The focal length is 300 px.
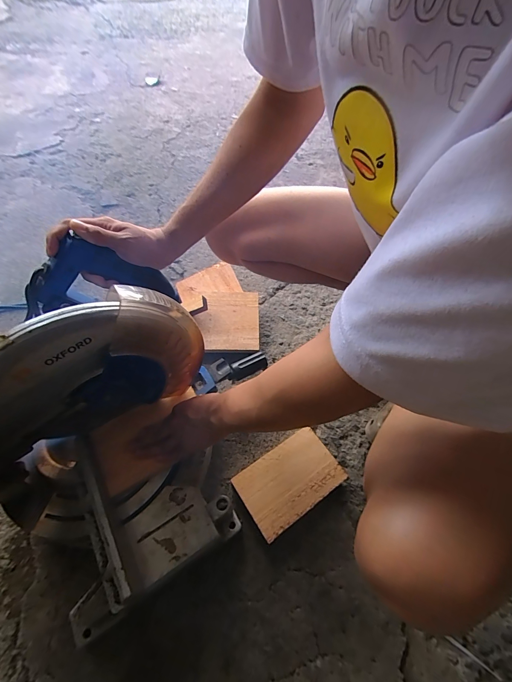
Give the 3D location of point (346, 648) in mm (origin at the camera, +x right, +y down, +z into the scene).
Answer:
(126, 429, 426)

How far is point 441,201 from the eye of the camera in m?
0.128

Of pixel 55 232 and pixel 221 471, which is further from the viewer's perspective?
pixel 221 471

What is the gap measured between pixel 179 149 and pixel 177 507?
1295 mm

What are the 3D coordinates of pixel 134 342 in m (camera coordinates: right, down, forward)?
(-0.146, 0.002, 0.365)

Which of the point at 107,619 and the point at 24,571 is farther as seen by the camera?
the point at 24,571

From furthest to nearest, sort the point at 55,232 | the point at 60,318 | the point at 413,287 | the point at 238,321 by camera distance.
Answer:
the point at 238,321 > the point at 55,232 > the point at 60,318 > the point at 413,287

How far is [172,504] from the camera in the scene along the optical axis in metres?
0.448

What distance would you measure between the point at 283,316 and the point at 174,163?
846 millimetres

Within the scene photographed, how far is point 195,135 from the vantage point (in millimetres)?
1306

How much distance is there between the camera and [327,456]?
0.552m

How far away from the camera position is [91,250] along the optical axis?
378 millimetres

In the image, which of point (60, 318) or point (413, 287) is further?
point (60, 318)

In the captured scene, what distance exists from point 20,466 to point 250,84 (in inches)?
82.02

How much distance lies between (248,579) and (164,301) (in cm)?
43.4

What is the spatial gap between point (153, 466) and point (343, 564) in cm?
33.3

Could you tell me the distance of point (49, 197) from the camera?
1010 mm

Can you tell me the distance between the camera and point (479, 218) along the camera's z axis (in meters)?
0.109

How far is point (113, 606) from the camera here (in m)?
0.371

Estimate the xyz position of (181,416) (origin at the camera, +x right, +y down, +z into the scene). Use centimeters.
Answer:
(-10.9, 10.9, 44.3)

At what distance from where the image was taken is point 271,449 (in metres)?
0.573

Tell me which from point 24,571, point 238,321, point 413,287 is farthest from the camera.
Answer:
point 238,321

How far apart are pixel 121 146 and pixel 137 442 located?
50.69 inches
